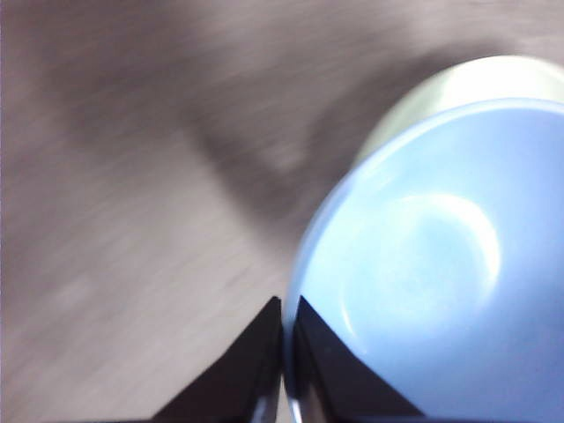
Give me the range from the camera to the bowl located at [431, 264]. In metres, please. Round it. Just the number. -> 0.17
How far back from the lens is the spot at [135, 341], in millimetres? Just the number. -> 207
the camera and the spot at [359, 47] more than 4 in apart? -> Yes
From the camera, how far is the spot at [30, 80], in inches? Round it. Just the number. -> 7
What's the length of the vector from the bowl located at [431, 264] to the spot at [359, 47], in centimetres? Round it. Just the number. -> 13
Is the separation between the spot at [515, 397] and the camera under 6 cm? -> No
